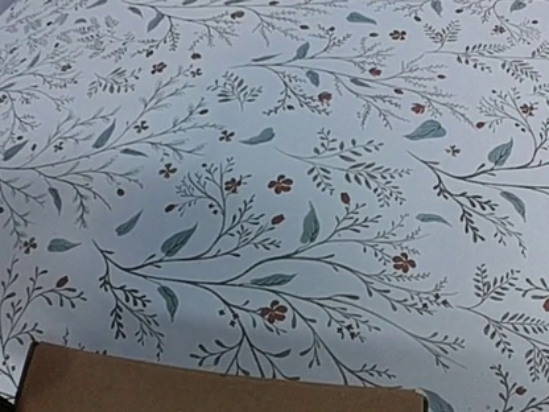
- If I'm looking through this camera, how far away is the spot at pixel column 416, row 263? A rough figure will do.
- 28 centimetres or so.
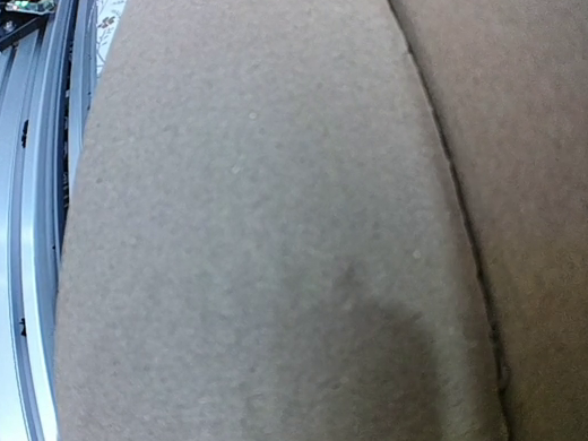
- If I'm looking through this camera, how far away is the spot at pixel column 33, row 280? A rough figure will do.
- 15 centimetres or so.
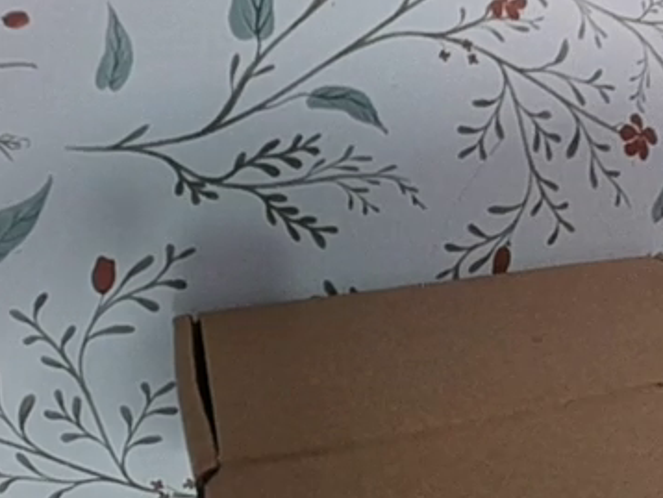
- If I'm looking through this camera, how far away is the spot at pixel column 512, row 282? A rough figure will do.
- 21 centimetres or so.
